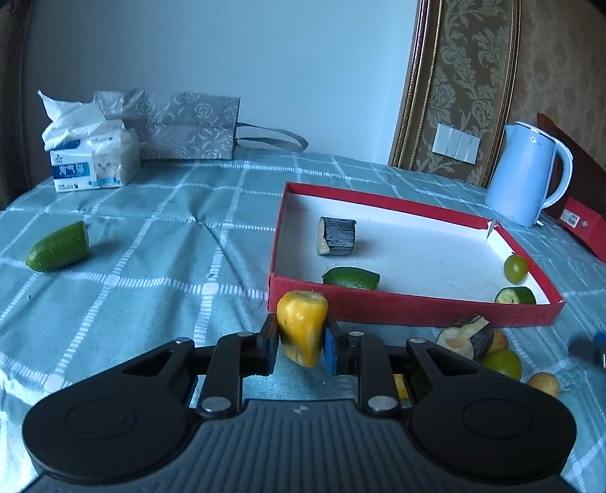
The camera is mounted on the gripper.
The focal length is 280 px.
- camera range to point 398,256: 11.4 inches.
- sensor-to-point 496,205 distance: 21.4 inches.
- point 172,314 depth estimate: 7.2 inches.
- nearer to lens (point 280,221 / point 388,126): Point 280,221.
